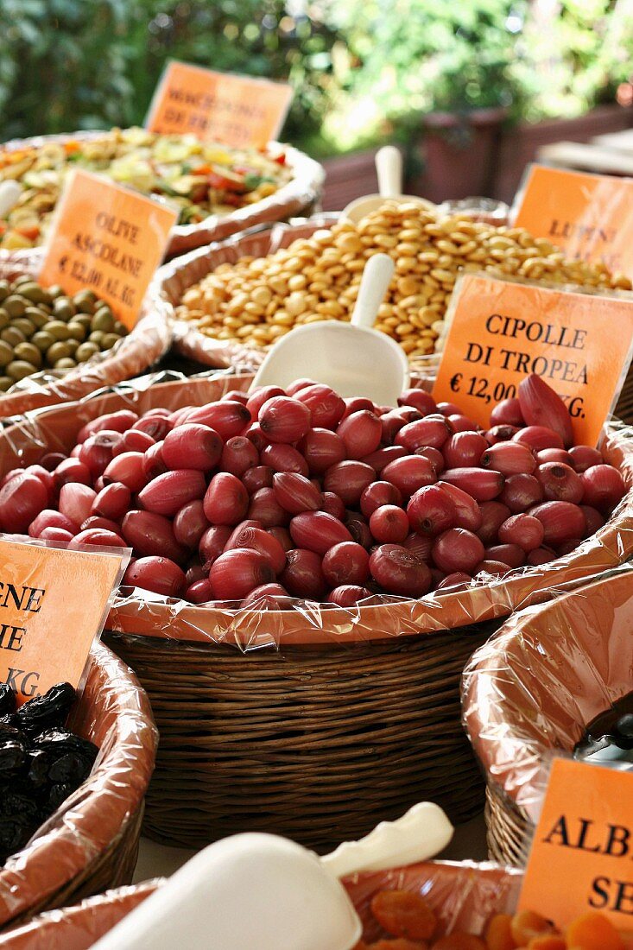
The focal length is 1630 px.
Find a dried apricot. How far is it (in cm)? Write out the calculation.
Position in the image: (404, 914)
Opposite edges: (371, 899), (434, 928)
Size in the image = √((434 - 371)² + (928 - 899)²) = 69 px
Physical size ≈ 3.8 cm
Distance from the camera = focal length × physical size / size in the image = 1630 × 3.8 / 69 = 89.8 cm
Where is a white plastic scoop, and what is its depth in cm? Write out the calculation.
Position in the image: (344, 349)
Opposite edges: (253, 387), (380, 332)
Size in the image = √((380 - 253)² + (387 - 332)²) = 138 px
Physical size ≈ 11.7 cm
Distance from the camera = focal length × physical size / size in the image = 1630 × 11.7 / 138 = 138.2 cm
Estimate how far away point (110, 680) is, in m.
1.016
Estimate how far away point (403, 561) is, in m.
1.103
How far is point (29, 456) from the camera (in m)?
1.308
